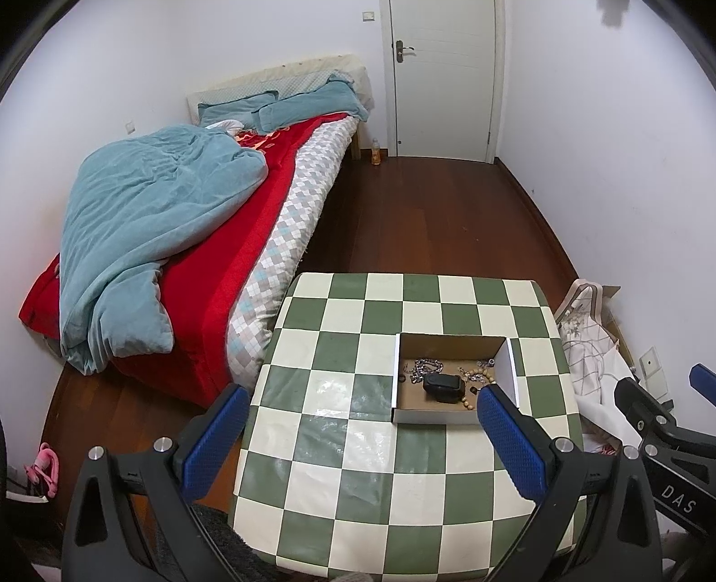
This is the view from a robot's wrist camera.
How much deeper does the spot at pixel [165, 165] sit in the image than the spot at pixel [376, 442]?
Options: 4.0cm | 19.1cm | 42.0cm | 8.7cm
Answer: 42.0cm
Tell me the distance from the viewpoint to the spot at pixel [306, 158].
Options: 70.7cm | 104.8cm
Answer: 104.8cm
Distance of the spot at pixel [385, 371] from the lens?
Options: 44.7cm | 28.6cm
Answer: 44.7cm
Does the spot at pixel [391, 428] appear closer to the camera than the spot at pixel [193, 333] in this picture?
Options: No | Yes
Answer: Yes
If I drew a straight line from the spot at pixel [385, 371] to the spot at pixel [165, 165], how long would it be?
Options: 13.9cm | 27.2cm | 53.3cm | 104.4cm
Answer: 104.4cm
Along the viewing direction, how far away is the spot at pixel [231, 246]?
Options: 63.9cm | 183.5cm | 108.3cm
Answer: 63.9cm
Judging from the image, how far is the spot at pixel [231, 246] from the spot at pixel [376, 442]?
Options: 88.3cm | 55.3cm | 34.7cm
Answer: 55.3cm
